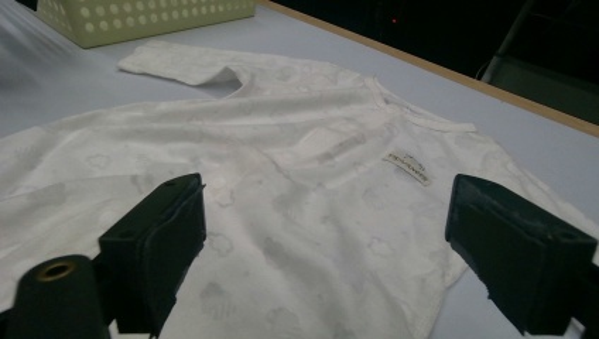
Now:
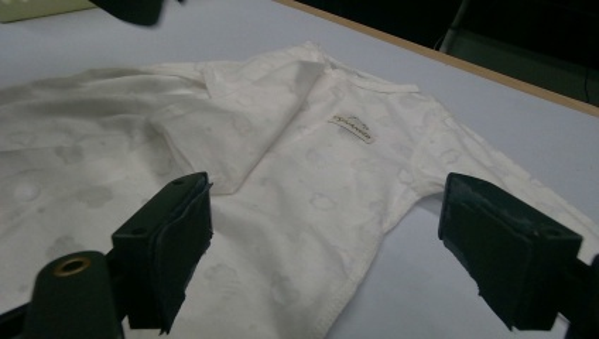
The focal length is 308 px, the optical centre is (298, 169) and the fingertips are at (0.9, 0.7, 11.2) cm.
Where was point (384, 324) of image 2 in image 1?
out of view
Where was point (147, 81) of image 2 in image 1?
[209, 108]
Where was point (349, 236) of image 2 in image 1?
[410, 288]
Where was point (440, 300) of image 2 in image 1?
out of view
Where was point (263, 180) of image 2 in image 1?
[324, 218]
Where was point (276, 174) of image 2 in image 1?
[335, 213]
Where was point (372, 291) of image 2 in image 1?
out of view
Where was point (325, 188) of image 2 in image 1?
[383, 232]
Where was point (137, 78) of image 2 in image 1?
[200, 105]
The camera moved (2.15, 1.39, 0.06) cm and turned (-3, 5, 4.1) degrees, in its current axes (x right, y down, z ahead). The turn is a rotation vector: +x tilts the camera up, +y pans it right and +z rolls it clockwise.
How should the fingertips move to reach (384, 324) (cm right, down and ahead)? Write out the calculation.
Match in image 1: out of view, so can't triangulate
Estimated depth ≈ 14.2 cm
Right of the camera = (x - centre x) · depth / focal length = (384 - 298) · 14.2 / 308 = 4.0 cm
Down from the camera = (y - centre y) · depth / focal length = (324 - 169) · 14.2 / 308 = 7.1 cm
From the fingertips = (right, down, depth) - fingertips = (4.0, 7.1, 14.2) - (0.9, 0.7, 11.2) = (3.1, 6.4, 3.0) cm
Between the fingers? no
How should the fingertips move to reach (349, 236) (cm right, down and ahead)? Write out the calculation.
Match in image 1: (410, 288)
Lens distortion: small
Without the rotation = (410, 288) rotated by (3, -5, -4.1) degrees = (386, 260)
Parallax in x = 386 - 349 = 37 px
Pixels from centre = 386 - 298 = 88 px
Depth = (focal length · move right - pixels from centre · move ahead) / parallax = (308 · 2.15 - 88 · 0.06) / 37 = (662.2 - 5.28) / 37 = 656.92 / 37 = 17.8 cm
Right of the camera = (x - centre x) · depth / focal length = (349 - 298) · 17.8 / 308 = 2.9 cm
Down from the camera = (y - centre y) · depth / focal length = (236 - 169) · 17.8 / 308 = 3.9 cm
From the fingertips = (right, down, depth) - fingertips = (2.9, 3.9, 17.8) - (0.9, 0.7, 11.2) = (2.0, 3.2, 6.6) cm
Between the fingers? no
